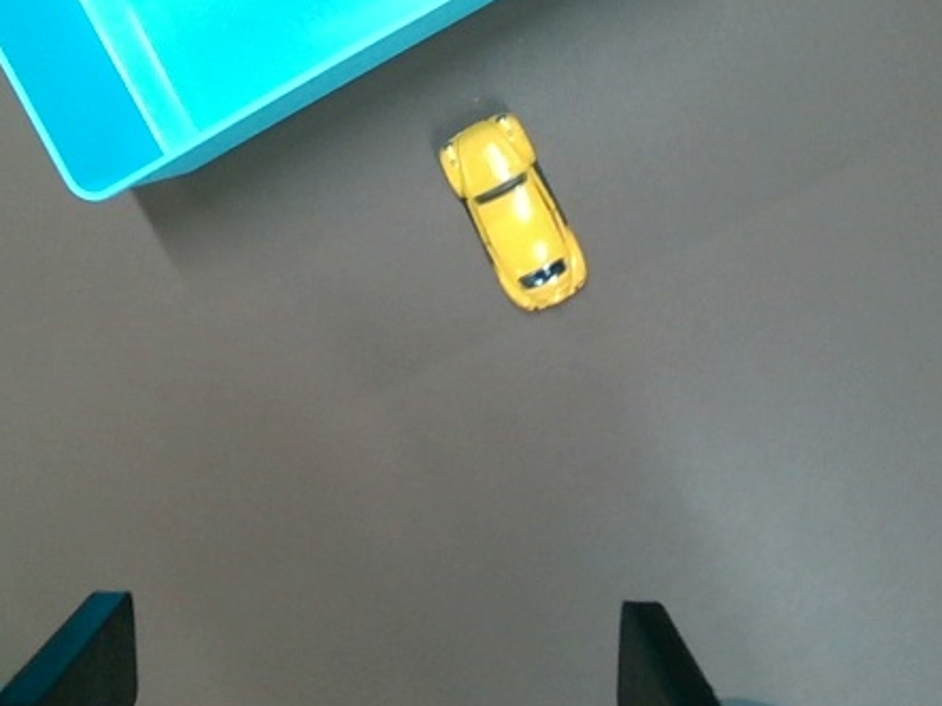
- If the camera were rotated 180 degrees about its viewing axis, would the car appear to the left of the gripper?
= yes
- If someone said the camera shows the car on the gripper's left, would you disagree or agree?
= disagree
